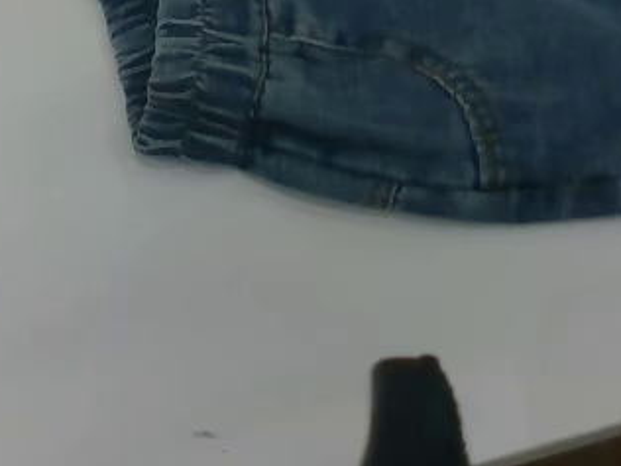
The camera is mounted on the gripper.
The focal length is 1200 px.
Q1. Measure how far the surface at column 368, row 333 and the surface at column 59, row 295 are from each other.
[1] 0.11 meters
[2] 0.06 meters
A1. [1]

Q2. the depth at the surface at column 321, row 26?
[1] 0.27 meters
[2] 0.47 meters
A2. [2]

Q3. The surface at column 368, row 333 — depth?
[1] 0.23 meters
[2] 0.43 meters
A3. [2]

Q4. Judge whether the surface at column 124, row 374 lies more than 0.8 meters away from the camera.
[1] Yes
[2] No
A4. [2]

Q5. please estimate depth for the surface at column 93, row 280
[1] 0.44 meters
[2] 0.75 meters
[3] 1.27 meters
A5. [1]

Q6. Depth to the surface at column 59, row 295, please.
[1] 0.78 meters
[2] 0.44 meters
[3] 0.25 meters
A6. [2]

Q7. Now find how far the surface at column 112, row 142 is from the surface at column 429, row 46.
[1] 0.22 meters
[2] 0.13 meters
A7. [2]

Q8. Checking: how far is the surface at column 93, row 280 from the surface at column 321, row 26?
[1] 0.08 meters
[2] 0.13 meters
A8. [2]

